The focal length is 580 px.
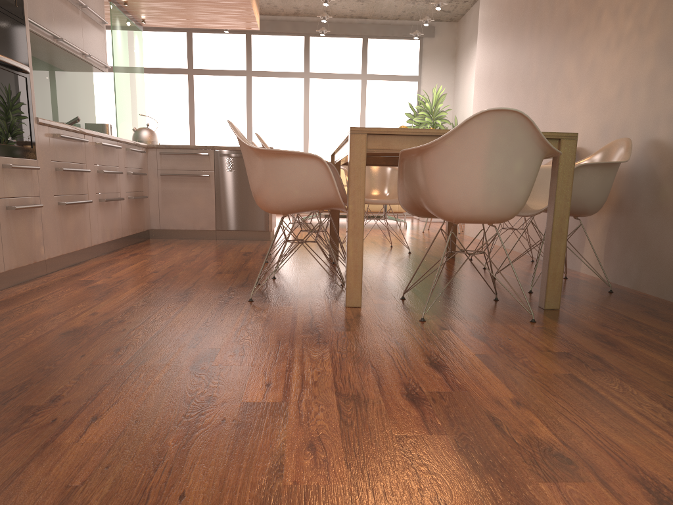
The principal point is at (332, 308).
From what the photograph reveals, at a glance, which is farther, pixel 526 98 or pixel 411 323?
pixel 526 98

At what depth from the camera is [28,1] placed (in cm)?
384

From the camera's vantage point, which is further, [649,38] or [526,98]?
[526,98]

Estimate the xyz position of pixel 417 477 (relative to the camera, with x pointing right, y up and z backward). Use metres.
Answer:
(0.17, -0.33, -1.15)

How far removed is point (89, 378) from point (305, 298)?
1389 millimetres

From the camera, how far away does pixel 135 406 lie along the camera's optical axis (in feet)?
4.83

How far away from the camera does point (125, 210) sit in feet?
16.1

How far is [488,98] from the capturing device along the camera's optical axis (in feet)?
20.1

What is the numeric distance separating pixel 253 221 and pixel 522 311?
11.7ft

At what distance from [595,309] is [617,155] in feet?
3.51

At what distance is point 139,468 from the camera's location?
3.80 feet

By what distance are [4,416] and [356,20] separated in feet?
33.8

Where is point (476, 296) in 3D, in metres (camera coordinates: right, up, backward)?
(0.76, 0.07, -3.07)

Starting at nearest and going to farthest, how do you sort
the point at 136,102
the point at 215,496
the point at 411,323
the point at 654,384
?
the point at 215,496, the point at 654,384, the point at 411,323, the point at 136,102

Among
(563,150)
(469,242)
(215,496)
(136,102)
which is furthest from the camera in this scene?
(136,102)

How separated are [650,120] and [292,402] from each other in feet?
9.36

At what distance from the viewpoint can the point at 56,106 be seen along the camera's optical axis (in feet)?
17.0

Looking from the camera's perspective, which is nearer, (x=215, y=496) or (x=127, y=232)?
(x=215, y=496)

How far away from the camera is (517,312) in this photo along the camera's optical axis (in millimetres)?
2700

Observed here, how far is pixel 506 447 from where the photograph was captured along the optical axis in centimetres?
129

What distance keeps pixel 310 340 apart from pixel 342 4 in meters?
8.81

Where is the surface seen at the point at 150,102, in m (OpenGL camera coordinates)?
(-3.21, 3.65, -10.28)

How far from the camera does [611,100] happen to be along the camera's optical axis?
365cm
